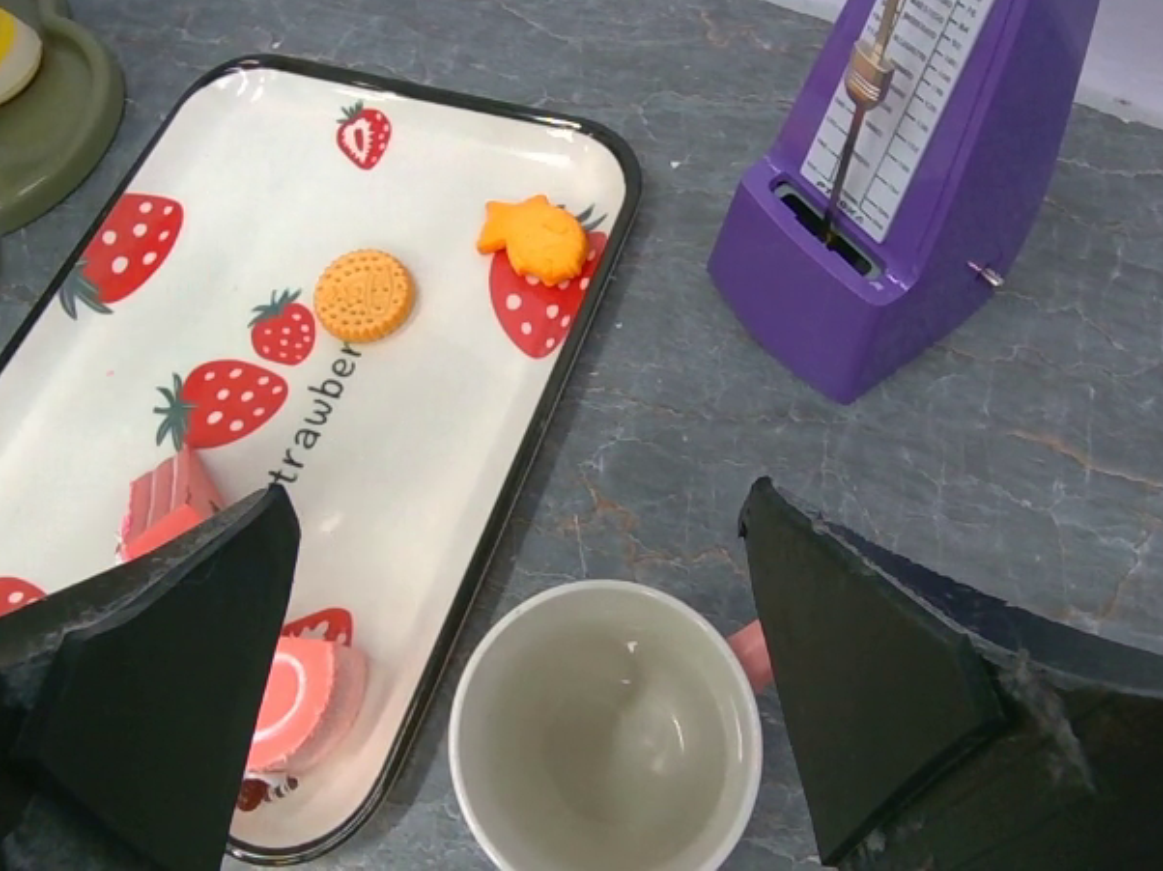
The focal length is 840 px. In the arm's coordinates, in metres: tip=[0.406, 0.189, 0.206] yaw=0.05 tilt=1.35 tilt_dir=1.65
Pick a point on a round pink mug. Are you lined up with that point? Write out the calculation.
Round pink mug: pixel (607, 736)
Going straight down, the gripper lands at: (559, 624)
Offset right in the picture ≈ 0.011 m
Offset up in the picture ≈ -0.026 m
Picture right, in the arm's axes = (cos(yaw), sin(yaw)) = (cos(0.05), sin(0.05)) = (0.999, 0.050)
Picture up, in the arm's axes = (-sin(yaw), cos(yaw)) = (-0.050, 0.999)
Move = offset right * picture right + offset up * picture up = 0.011 * (0.999, 0.050) + (-0.026) * (-0.050, 0.999) = (0.012, -0.025) m
Goal = tip + move = (0.406, 0.189) + (0.012, -0.025) = (0.418, 0.164) m
Length of the move = sqrt(0.012^2 + (-0.025)^2) = 0.028 m
Lined up (within 0.02 m)? 0.028 >= 0.02, so no
